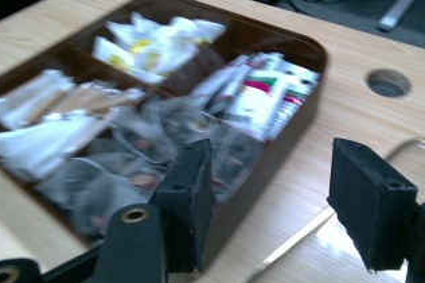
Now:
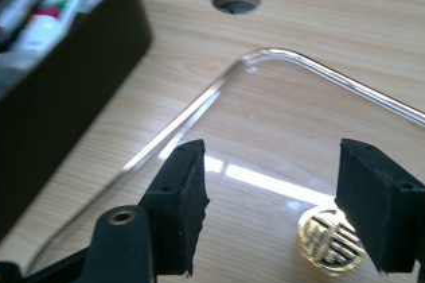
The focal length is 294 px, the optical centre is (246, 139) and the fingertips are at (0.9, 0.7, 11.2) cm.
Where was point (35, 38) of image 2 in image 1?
[249, 106]
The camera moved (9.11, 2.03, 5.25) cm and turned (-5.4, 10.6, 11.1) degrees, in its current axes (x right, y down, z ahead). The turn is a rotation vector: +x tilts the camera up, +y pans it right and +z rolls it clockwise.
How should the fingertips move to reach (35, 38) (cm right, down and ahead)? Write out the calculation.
In image 1: (249, 106)
Lens distortion: small
Corrected for the turn = (249, 106) rotated by (5.4, -10.6, -11.1) degrees = (185, 82)
Parallax in x = 185 - 35 = 150 px
Pixels from centre = 185 - 246 = -61 px
Depth = (focal length · move right - pixels from centre · move ahead) / parallax = (294 · 9.11 - (-61) · 5.25) / 150 = (2678.34 - (-320.25)) / 150 = 2998.59 / 150 = 20.0 cm
Right of the camera ≈ -14.6 cm
Down from the camera ≈ -7.0 cm
Offset = (right, down, depth) - fingertips = (-14.6, -7.0, 20.0) - (0.9, 0.7, 11.2) = (-15.5, -7.7, 8.8) cm
Is that point where the fingertips would close? no
